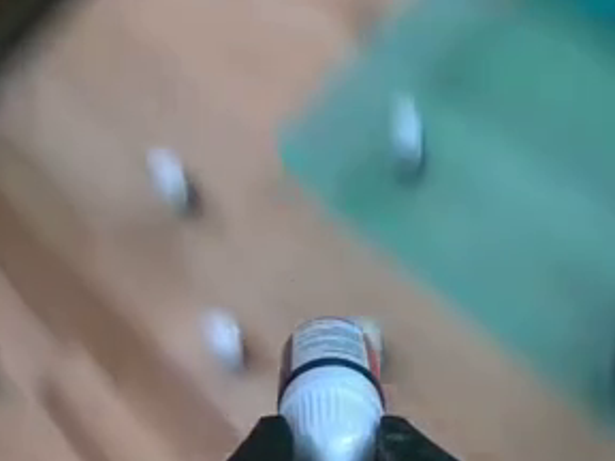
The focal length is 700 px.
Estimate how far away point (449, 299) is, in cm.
37.4
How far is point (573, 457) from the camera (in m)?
0.335
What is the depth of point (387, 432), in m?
0.099
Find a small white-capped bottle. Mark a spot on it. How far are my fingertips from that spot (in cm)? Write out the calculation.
Where the fingertips would meet: pixel (337, 444), depth ≈ 10.9 cm
Small white-capped bottle: pixel (325, 393), depth ≈ 10.7 cm
Ahead = object depth - fingertip depth = 10.7 - 10.9 = -0.2 cm
Right of the fingertips ≈ -0.2 cm
Down from the fingertips ≈ -0.8 cm
Straight-line distance = √(ahead² + right² + down²) = √((-0.2)² + (-0.2)² + (-0.8)²) = 0.8 cm
